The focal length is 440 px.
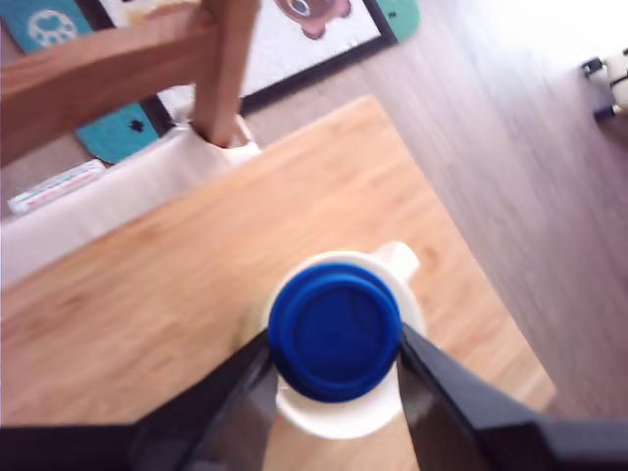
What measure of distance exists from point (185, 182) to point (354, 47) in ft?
3.294

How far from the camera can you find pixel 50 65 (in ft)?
0.861

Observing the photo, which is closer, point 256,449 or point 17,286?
point 256,449

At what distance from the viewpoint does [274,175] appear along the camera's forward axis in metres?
0.298

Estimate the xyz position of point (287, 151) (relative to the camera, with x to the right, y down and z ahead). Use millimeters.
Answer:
(-21, -57, 305)

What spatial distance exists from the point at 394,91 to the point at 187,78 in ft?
3.596

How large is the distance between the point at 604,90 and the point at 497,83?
1.944ft

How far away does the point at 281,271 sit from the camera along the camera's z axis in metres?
0.286

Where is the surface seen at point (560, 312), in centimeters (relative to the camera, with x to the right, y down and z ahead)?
(81.1, 26.2, 148.9)

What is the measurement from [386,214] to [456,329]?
0.332 ft

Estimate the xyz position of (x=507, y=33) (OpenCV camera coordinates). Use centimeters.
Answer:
(67.6, -71.2, 158.7)

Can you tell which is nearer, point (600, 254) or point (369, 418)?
point (369, 418)

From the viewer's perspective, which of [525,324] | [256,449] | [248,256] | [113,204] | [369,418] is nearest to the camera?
[256,449]

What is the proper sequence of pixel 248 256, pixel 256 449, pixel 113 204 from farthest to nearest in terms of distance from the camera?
1. pixel 113 204
2. pixel 248 256
3. pixel 256 449

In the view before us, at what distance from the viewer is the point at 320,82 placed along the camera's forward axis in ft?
3.987

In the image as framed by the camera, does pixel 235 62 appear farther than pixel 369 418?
Yes

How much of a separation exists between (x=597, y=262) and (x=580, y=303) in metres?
0.185

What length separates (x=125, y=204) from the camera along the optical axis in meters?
0.407

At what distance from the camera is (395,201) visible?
0.331 m

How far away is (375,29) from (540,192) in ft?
2.587

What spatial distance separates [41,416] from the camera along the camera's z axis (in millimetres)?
224

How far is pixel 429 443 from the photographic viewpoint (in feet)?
0.321

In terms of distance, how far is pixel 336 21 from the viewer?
1230 mm
